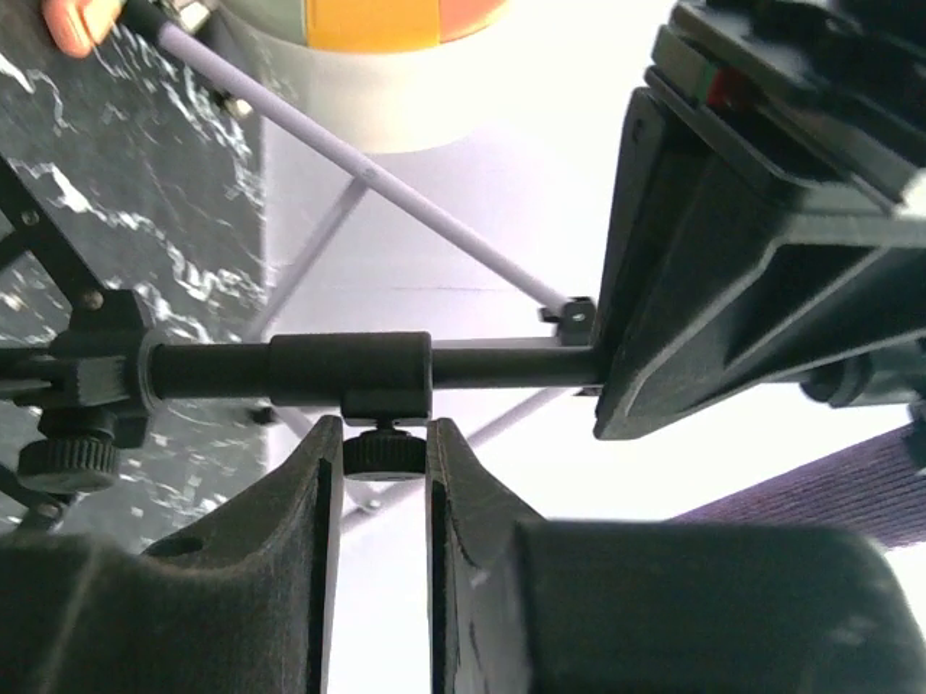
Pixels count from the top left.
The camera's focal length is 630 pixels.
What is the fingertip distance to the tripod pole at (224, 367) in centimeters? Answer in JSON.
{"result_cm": 4.1}
